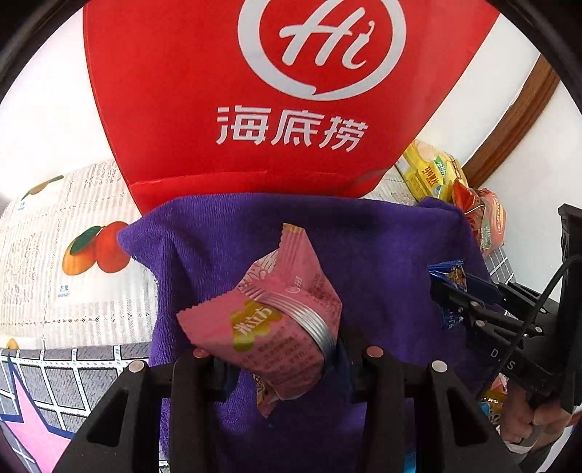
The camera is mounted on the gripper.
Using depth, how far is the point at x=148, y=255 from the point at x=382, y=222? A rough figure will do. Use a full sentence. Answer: From the point at x=148, y=255 to the point at x=382, y=222 it is 19 cm.
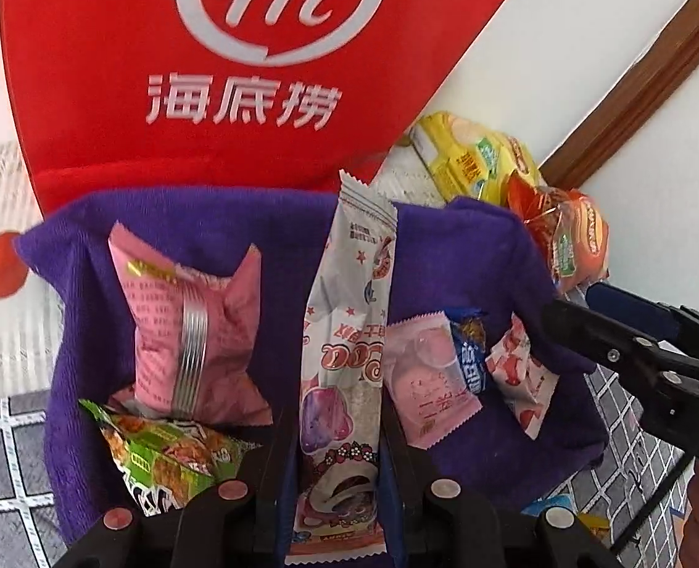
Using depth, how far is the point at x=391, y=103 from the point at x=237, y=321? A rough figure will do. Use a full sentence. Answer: From the point at x=391, y=103 to the point at x=237, y=321 it is 15 cm.
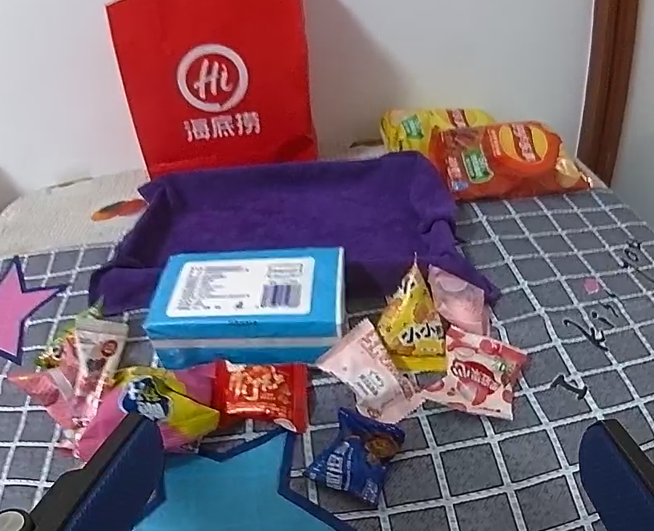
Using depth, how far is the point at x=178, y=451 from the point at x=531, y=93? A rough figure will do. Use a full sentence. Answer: From the point at x=178, y=451 to the point at x=531, y=93 it is 72 cm.
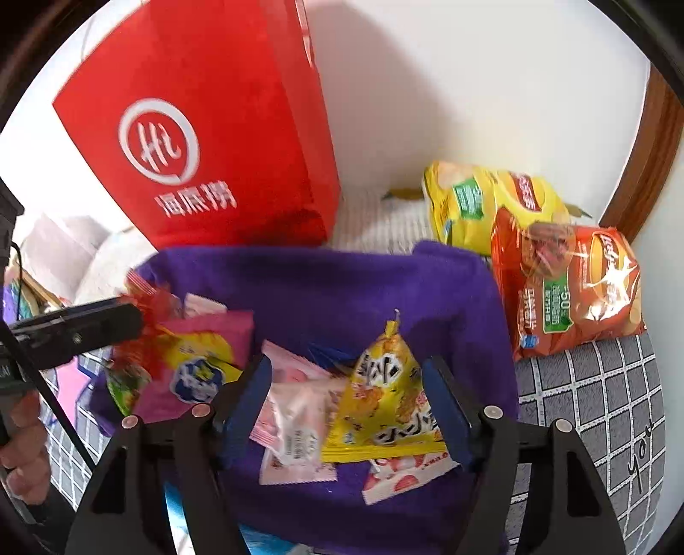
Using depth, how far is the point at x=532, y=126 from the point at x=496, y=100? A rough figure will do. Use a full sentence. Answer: From the point at x=532, y=126 to the point at x=496, y=100 it is 6 cm.
